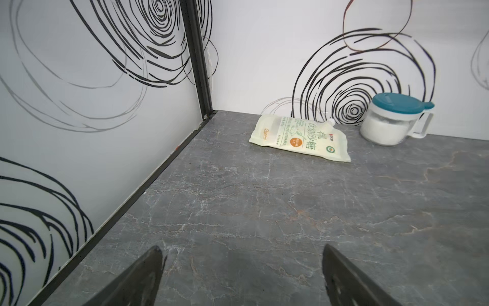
Query: Give the along-axis distance from the fingertip plane to the teal lid. [centimeters] No need to be exact. Reply in plain English.
Result: Around 28 centimetres forward.
Query: Quick one: lateral offset from the jaws to the teal lid? [centimeters] No need to be exact. Reply in plain English.
Result: Approximately 31 centimetres right.
Query: How far left or right should I steer the arm to line up with the pale sugar pouch? [centimeters] No need to be exact. Reply in plain English.
Result: That's 13 centimetres right.
Query: Quick check: fingertips to the pale sugar pouch, along the approach axis, how far? [centimeters] No need to be exact. Reply in plain English.
Result: I'd say 29 centimetres.
Query: End effector frame, image vertical: up or down toward the teal lid? Reply in plain English.
Result: Up in the wrist-cam view.
